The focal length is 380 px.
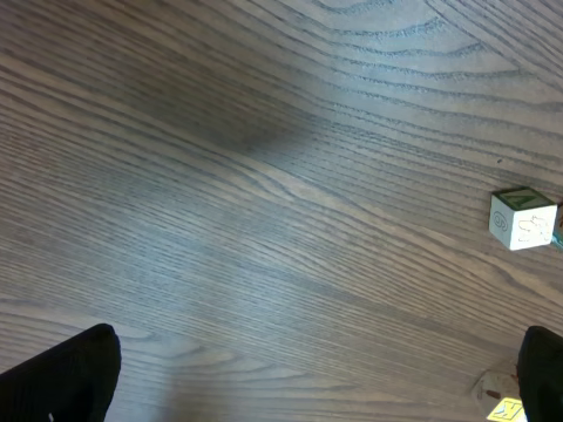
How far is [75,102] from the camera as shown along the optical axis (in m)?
0.224

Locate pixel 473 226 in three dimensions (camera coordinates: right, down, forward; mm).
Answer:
(142, 12, 271)

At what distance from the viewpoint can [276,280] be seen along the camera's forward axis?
0.285m

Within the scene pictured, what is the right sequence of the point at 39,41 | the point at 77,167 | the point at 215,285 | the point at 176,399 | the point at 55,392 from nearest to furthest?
the point at 55,392, the point at 39,41, the point at 77,167, the point at 215,285, the point at 176,399

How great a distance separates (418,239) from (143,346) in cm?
22.7

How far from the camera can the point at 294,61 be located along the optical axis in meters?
0.218

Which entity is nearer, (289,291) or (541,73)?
(541,73)

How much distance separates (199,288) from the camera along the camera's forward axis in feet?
0.935

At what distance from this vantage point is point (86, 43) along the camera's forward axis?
211mm

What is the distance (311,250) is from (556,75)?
0.196 metres

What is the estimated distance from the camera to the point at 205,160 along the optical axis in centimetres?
24.1

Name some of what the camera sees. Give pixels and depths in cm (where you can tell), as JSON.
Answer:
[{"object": "yellow scrap", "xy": [509, 409]}, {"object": "cream block", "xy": [522, 219], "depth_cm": 23.5}]

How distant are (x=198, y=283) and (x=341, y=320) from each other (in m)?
0.116

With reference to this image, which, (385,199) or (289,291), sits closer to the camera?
(385,199)

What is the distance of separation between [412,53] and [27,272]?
0.288 m

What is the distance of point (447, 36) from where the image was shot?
0.214 meters

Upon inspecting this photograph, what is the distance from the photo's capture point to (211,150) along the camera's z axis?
0.239 metres

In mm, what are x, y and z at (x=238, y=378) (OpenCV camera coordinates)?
(-36, 143, 328)
